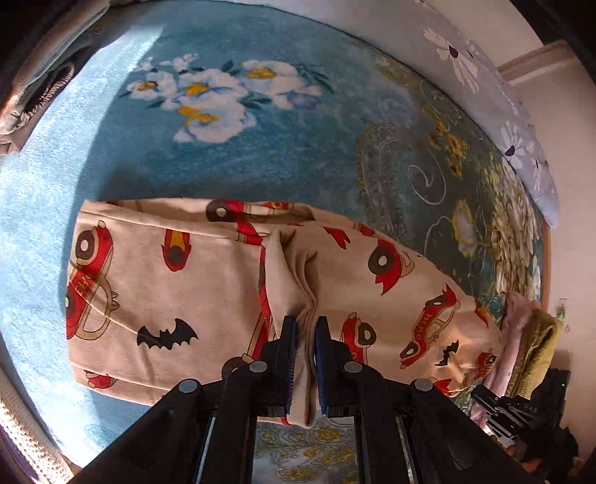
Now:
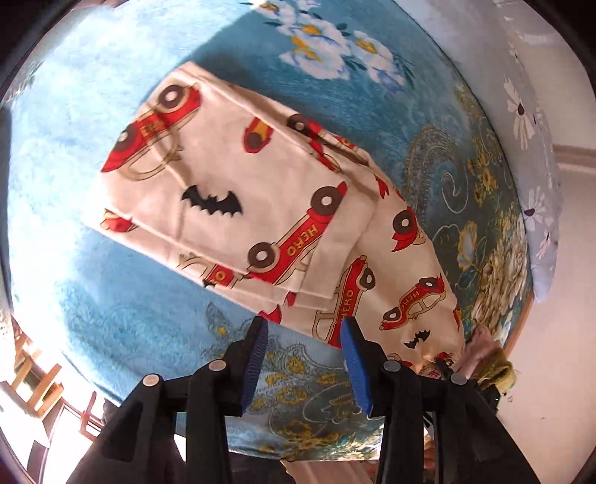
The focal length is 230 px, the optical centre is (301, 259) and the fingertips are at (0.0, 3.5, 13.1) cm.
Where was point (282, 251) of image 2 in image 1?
[256, 358]
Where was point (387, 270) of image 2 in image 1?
[385, 315]
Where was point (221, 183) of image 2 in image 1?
[164, 314]
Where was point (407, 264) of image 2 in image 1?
[405, 297]
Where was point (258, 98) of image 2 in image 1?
[165, 206]
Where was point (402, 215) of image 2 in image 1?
[376, 254]
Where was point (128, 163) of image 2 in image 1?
[81, 326]
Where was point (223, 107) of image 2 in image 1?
[133, 233]
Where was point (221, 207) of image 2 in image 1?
[176, 339]
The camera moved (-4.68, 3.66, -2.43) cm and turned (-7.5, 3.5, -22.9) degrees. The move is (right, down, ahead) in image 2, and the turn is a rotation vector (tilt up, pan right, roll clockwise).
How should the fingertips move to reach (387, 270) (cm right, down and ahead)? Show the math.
Same point in image 1: (385, 315)
Lens distortion: small
Corrected for the turn = (385, 315) rotated by (7.5, -3.5, 22.9) degrees = (346, 308)
Shift in x = 346 − 387 = -41 px
Pixels from centre = 346 − 301 = 45 px
Depth = (focal length × move right − pixels from centre × move ahead) ÷ shift = (230 × (-4.68) − 45 × (-2.43)) ÷ (-41) = (-1076.4 − (-109.35)) ÷ (-41) = -967.05 ÷ (-41) = 23.6 cm
Right of the camera ≈ 9.3 cm
Down from the camera ≈ 1.2 cm
From the fingertips = (right, down, depth) − fingertips = (9.3, 1.2, 23.6) − (0.0, 3.5, 13.1) = (9.3, -2.3, 10.5) cm
Between the fingers? no
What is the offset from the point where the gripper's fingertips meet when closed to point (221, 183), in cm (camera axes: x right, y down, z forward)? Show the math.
Same point in image 1: (164, 314)
Lens distortion: too large to triangulate
Depth by eye ≈ 15.4 cm
Right of the camera ≈ -5.9 cm
Down from the camera ≈ -5.6 cm
From the fingertips = (right, down, depth) − fingertips = (-5.9, -5.6, 15.4) − (0.0, 3.5, 13.1) = (-5.9, -9.1, 2.3) cm
Between the fingers? no
